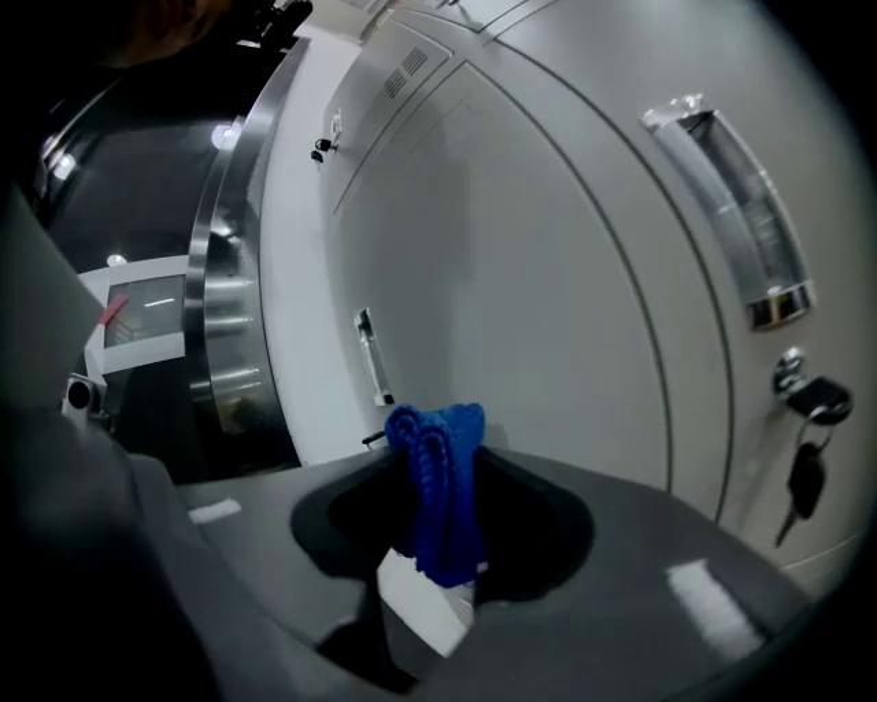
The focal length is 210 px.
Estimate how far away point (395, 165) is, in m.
0.156
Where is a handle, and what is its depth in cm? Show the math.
Pixel: (381, 395)
Endpoints: (359, 313), (385, 404)
Size in the image = sqrt((385 - 359)**2 + (404 - 313)**2) = 95 px
Real size ~ 10.7 cm
Distance = focal length * real size / size in the image = 210 * 10.7 / 95 = 23.7 cm
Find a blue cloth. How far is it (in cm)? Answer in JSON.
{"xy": [440, 442], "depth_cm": 9.1}
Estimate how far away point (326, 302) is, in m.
0.295
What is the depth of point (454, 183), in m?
0.120
